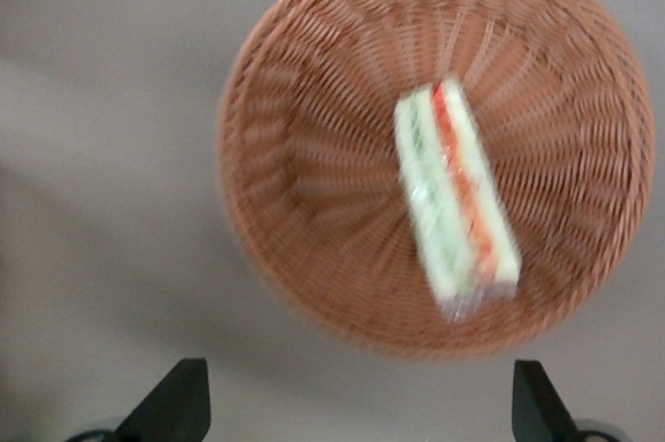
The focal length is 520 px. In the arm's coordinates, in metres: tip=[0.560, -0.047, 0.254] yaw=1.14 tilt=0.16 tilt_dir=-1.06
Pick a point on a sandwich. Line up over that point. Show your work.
Sandwich: pixel (453, 196)
Going straight down, the gripper lands at: (406, 211)
Offset right in the image ≈ 0.029 m
Offset up in the image ≈ 0.011 m
Image right, in the arm's axes = (cos(yaw), sin(yaw)) = (cos(1.14), sin(1.14)) = (0.418, 0.909)
Image up, in the arm's axes = (-sin(yaw), cos(yaw)) = (-0.909, 0.418)
Move = offset right × image right + offset up × image up = 0.029 × (0.418, 0.909) + 0.011 × (-0.909, 0.418) = (0.002, 0.031) m
New position = tip + move = (0.560, -0.047) + (0.002, 0.031) = (0.562, -0.016) m
Distance to move = √(0.002² + 0.031²) = 0.031 m
Lined up already (within 0.02 m)? 0.031 ≥ 0.02, so no
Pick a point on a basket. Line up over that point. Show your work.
Basket: pixel (293, 116)
Going straight down, the gripper lands at: (406, 211)
Offset right in the image ≈ -0.090 m
Offset up in the image ≈ 0.048 m
Image right, in the arm's axes = (cos(yaw), sin(yaw)) = (cos(1.14), sin(1.14)) = (0.418, 0.909)
Image up, in the arm's axes = (-sin(yaw), cos(yaw)) = (-0.909, 0.418)
Move = offset right × image right + offset up × image up = -0.090 × (0.418, 0.909) + 0.048 × (-0.909, 0.418) = (-0.081, -0.062) m
New position = tip + move = (0.560, -0.047) + (-0.081, -0.062) = (0.479, -0.109) m
Distance to move = √((-0.081)² + (-0.062)²) = 0.102 m
Lined up already (within 0.02 m)? 0.102 ≥ 0.02, so no
